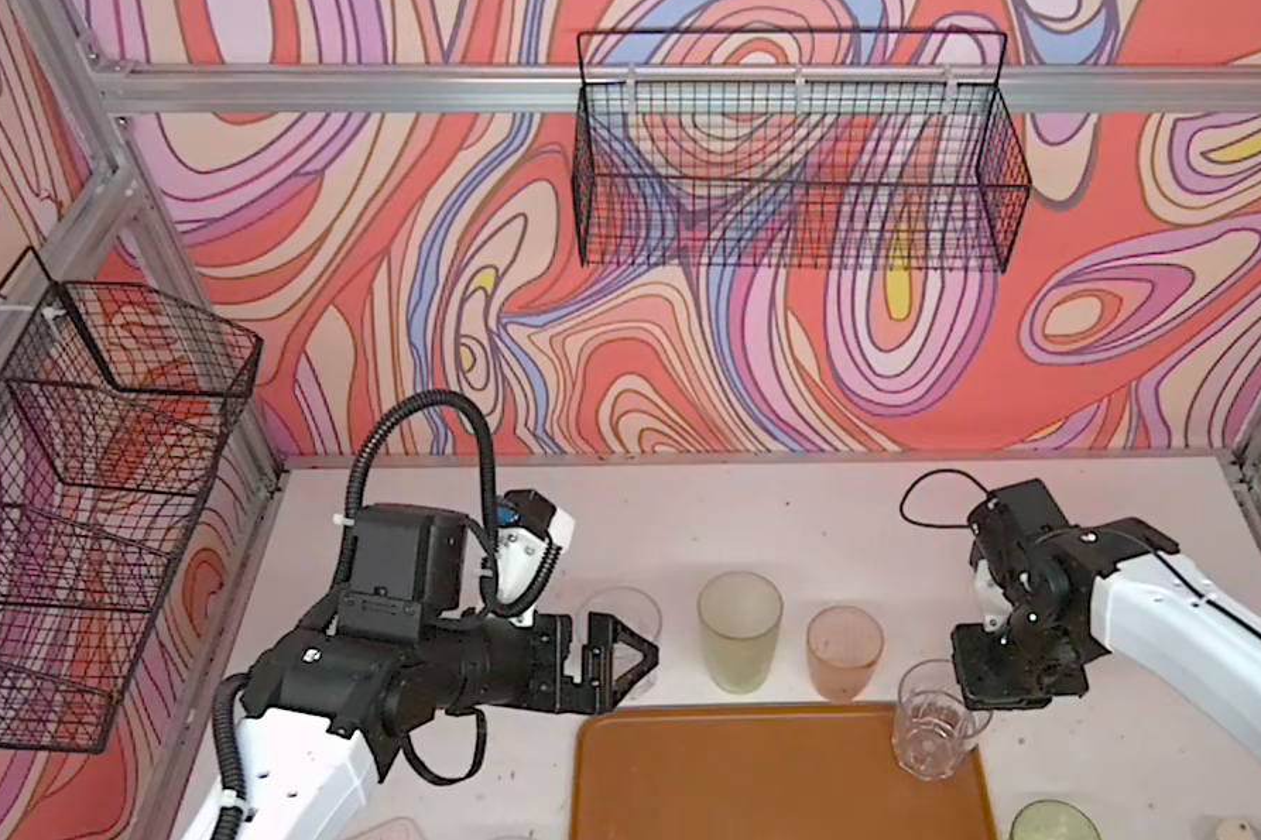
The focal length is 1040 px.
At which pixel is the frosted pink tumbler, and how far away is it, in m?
(843, 643), 1.018 m
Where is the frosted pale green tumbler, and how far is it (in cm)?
(743, 607), 97.7 cm
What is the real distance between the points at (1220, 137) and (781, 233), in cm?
42.3
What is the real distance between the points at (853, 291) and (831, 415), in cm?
17.2
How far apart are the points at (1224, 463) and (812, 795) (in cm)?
69.2
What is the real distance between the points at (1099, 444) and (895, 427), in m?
0.255
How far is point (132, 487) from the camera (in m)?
0.845
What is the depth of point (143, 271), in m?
1.021
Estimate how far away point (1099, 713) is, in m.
1.014
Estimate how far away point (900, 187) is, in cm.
101.8
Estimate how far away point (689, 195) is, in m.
1.020
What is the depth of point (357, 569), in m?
0.592
